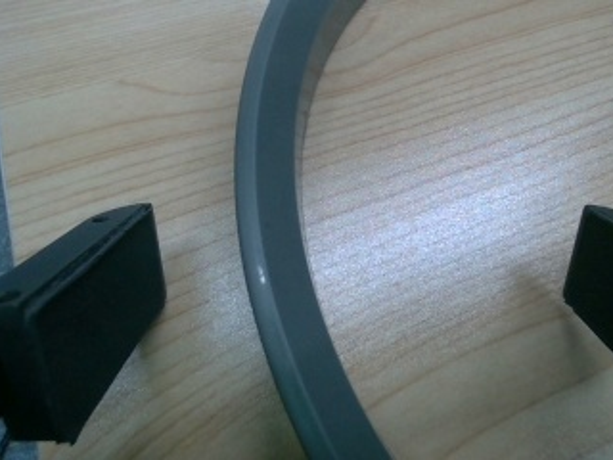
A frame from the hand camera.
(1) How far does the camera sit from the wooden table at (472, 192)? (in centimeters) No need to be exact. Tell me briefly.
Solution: Roughly 11 cm from the viewpoint.
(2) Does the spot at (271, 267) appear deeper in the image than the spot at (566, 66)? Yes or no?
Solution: no
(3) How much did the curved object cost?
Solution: Can't tell from the photo.
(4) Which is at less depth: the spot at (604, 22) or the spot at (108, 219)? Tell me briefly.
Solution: Looks like the spot at (108, 219).
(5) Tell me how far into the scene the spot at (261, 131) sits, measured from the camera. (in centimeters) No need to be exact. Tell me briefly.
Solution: Roughly 9 cm.
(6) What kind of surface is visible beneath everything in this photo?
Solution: It is a light surface with a wood-grain pattern.
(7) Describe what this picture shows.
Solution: A smooth, dark grey curved object lies on a light wood-grain surface between two black gripper fingers.
